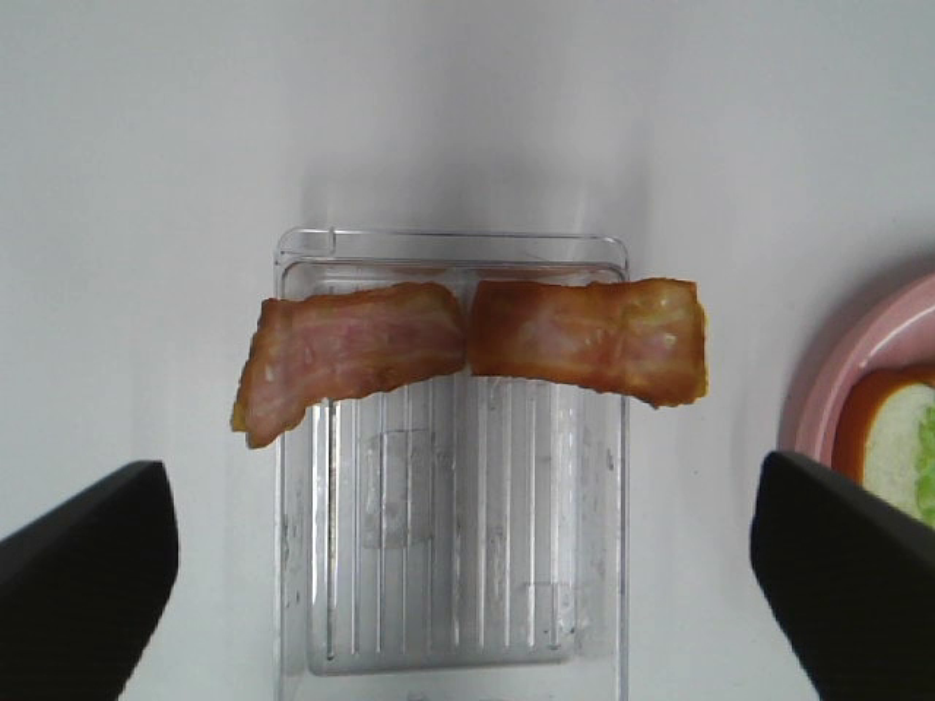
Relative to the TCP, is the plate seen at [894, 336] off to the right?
Yes
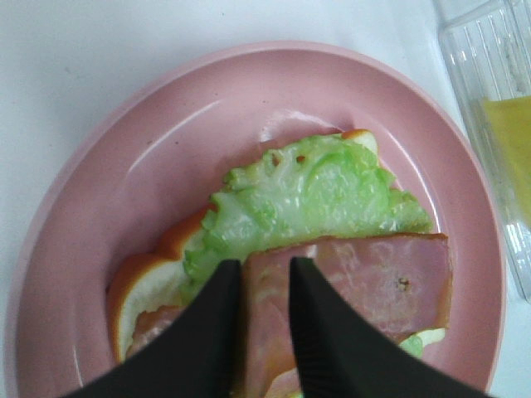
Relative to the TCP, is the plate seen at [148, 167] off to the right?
No
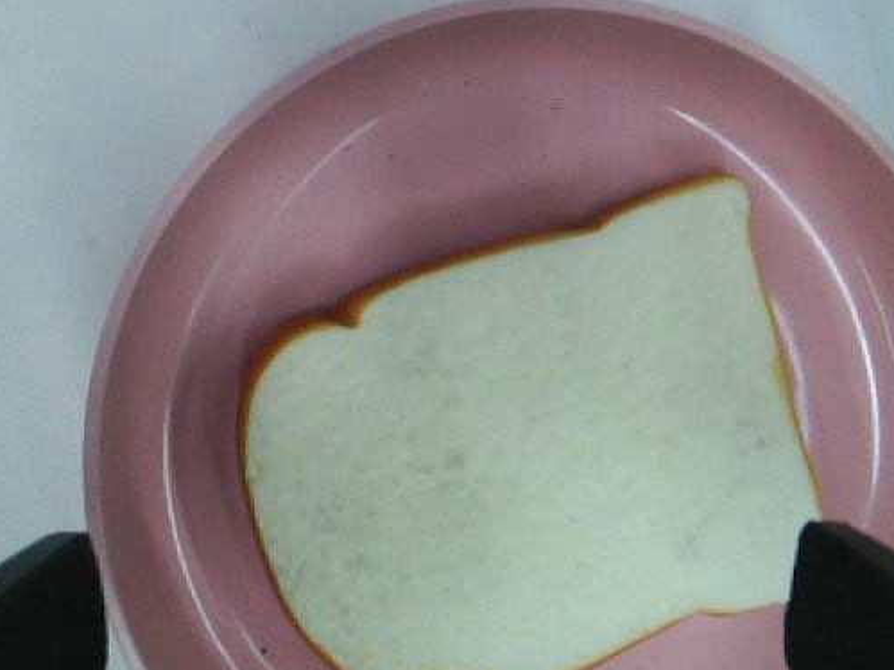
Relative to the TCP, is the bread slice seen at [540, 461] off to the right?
Yes
